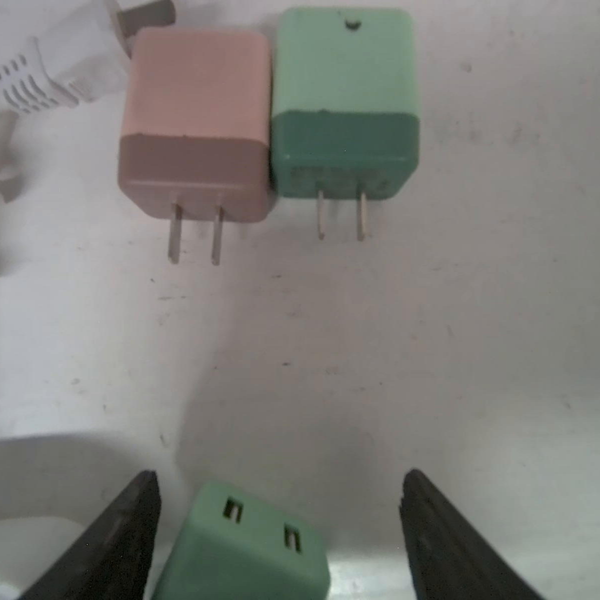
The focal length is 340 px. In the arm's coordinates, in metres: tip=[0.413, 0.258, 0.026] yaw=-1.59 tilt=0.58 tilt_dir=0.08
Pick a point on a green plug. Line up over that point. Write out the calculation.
Green plug: at (247, 553)
Going straight down, the gripper lands at: (280, 467)
Gap right in the picture ≈ -0.007 m
Gap up in the picture ≈ -0.010 m
Picture right, in the arm's axes = (cos(yaw), sin(yaw)) = (cos(-1.59), sin(-1.59)) = (-0.019, -1.000)
Picture up, in the arm's axes = (-sin(yaw), cos(yaw)) = (1.000, -0.019)
Move = gap right × picture right + gap up × picture up = -0.007 × (-0.019, -1.000) + (-0.010) × (1.000, -0.019) = (-0.010, 0.007) m
New position = tip + move = (0.413, 0.258) + (-0.010, 0.007) = (0.403, 0.265) m
Length of the move = √((-0.010)² + 0.007²) = 0.012 m
Lined up before moving (within 0.02 m)? 0.012 < 0.02, so yes
